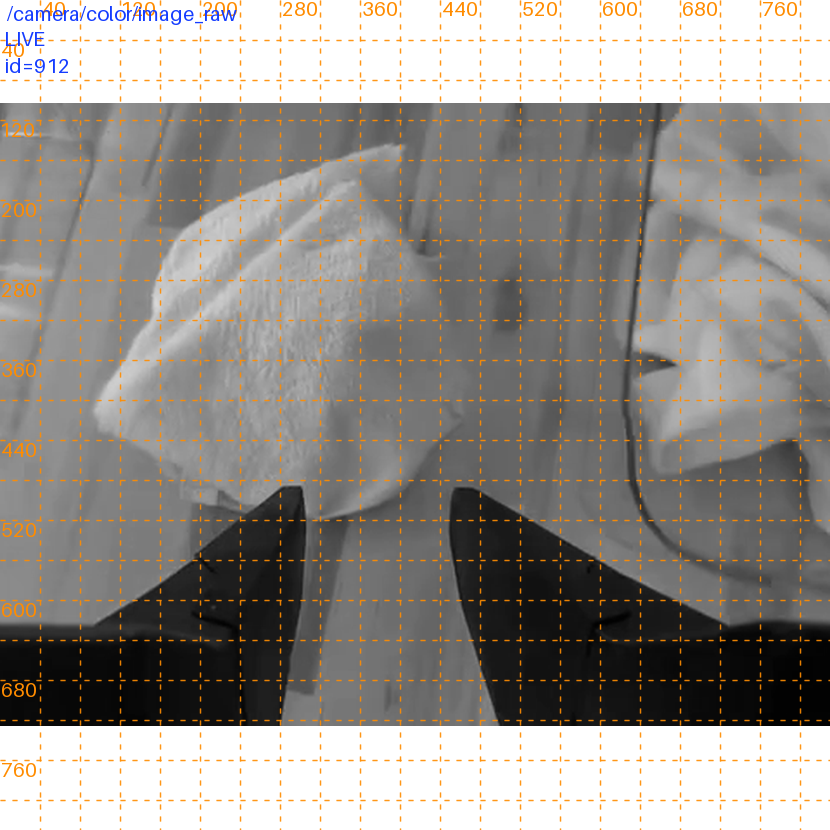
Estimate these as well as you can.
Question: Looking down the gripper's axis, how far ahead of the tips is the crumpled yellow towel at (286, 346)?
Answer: about 6.2 inches

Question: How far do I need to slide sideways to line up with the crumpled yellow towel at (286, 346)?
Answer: 1.3 inches left

